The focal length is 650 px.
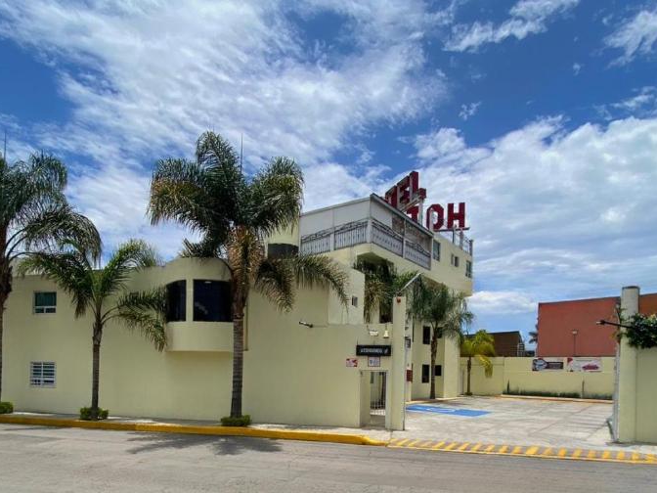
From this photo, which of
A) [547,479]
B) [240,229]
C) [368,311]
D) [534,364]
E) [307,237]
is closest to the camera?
[547,479]

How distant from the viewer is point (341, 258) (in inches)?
1080

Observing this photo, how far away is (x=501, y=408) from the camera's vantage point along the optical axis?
3012 cm

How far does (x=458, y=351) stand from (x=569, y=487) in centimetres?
2697

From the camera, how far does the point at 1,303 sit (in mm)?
21621

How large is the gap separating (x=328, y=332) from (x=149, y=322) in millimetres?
5601

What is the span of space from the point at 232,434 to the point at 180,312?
4.56 metres

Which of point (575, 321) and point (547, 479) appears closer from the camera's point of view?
point (547, 479)

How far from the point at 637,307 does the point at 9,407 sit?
764 inches

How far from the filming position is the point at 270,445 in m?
15.7

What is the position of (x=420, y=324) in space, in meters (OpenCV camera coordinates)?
(4.72, 3.97, 33.33)

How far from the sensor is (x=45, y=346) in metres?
22.9

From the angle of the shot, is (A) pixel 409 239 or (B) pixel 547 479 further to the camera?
(A) pixel 409 239

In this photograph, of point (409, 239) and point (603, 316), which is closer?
point (409, 239)

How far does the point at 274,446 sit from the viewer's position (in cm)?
1557

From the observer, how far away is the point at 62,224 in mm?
21141

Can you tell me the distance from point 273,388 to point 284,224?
200 inches

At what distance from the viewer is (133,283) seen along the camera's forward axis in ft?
71.5

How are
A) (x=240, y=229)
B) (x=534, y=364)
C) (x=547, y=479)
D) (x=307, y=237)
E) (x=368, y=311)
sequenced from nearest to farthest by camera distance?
(x=547, y=479) < (x=240, y=229) < (x=368, y=311) < (x=307, y=237) < (x=534, y=364)

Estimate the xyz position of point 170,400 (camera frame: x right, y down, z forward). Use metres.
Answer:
(-5.09, 4.96, 20.94)

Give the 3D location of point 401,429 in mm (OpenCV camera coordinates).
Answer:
(2085, 5252, 18676)

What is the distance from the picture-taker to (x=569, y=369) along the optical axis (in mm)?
40010

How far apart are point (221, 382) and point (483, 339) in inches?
982
